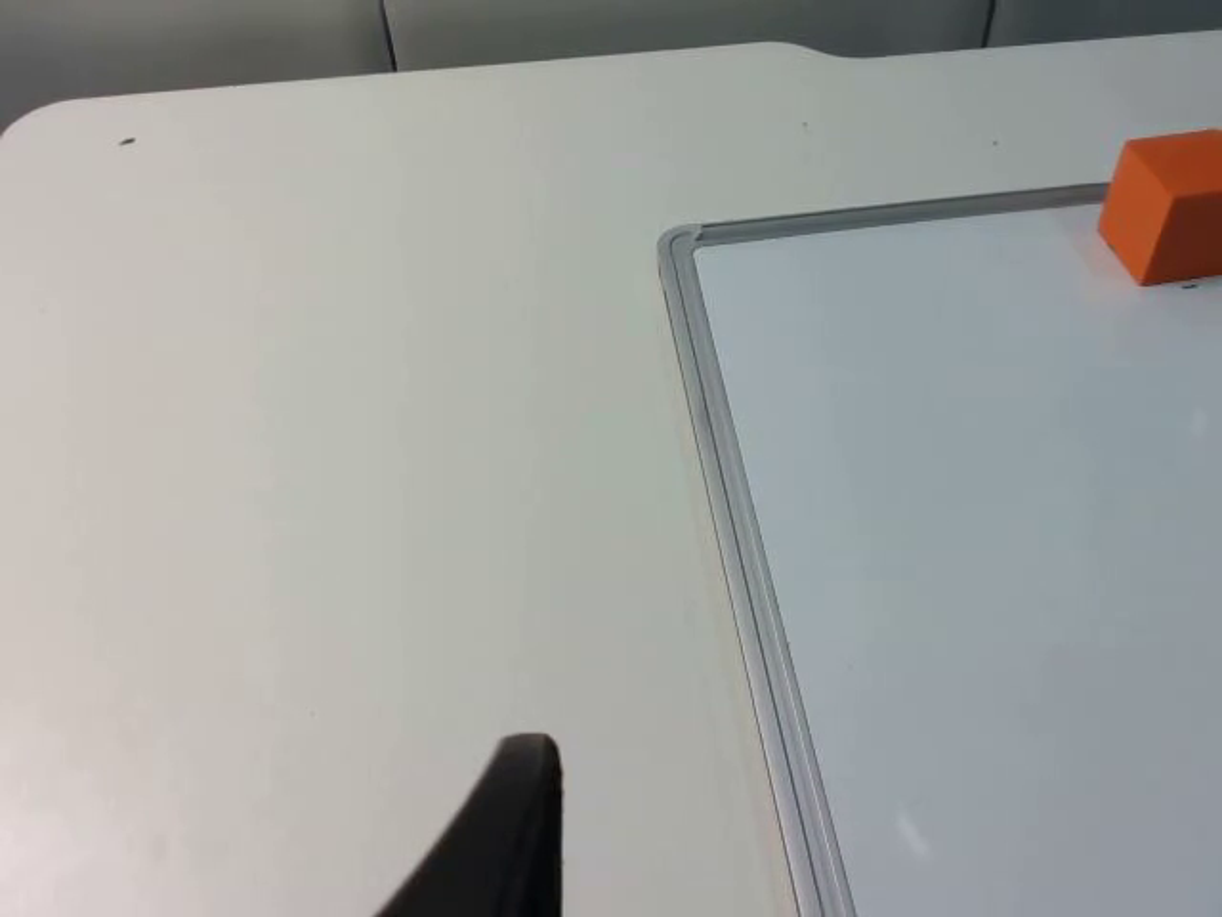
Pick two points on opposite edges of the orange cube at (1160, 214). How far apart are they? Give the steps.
Real size ≈ 6.8 cm
Edge pixels: (1160, 136), (1160, 281)
Size in pixels = 281 - 136 = 145 px
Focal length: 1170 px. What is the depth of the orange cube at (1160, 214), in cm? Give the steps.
Distance = focal length · real size / size in pixels = 1170 · 6.8 / 145 = 54.9 cm
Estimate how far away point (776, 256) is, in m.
0.598
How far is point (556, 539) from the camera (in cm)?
48.5
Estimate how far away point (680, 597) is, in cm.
46.4
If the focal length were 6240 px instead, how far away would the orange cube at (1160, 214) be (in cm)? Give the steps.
Distance = focal length · real size / size in pixels = 6240 · 6.8 / 145 = 292.6 cm
